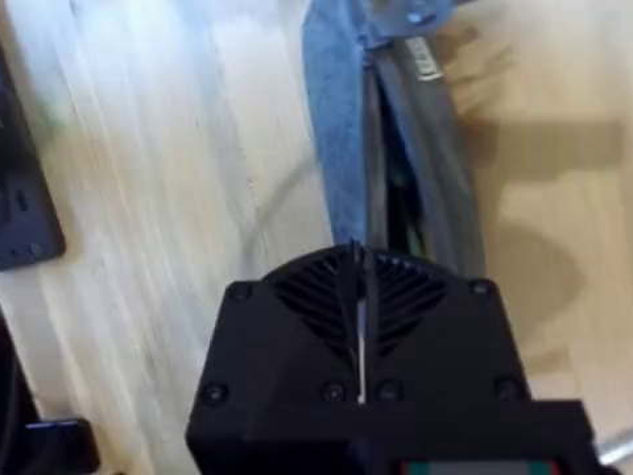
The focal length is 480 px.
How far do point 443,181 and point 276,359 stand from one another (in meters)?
0.132

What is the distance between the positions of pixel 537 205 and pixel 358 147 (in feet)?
0.465

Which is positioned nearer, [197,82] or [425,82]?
[425,82]

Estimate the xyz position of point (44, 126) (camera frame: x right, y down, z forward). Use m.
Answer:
(-0.193, -0.080, 0.360)

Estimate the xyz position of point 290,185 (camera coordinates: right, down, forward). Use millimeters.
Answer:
(-17, -35, 329)

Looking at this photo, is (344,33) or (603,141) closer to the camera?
(344,33)

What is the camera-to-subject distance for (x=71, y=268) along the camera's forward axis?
375mm

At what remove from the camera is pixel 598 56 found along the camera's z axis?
0.907 ft

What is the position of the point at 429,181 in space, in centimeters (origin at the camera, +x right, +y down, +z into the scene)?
(5.4, -2.7, 22.5)

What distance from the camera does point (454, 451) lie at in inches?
3.77

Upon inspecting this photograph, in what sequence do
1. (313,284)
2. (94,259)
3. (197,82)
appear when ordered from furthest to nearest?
(94,259) > (197,82) > (313,284)

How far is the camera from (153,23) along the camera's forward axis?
332 millimetres

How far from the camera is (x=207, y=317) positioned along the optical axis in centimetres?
35.8

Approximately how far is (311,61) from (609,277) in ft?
0.749

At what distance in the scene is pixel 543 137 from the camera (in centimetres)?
29.0

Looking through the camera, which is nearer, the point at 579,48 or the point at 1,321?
the point at 579,48

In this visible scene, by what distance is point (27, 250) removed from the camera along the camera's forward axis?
0.367 m

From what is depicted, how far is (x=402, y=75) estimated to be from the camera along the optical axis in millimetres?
223

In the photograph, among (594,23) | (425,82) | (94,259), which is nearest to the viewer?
(425,82)

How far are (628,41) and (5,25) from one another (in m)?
0.411

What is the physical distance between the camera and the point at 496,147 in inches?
11.68

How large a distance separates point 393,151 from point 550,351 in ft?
0.608

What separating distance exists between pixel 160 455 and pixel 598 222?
35.9 centimetres
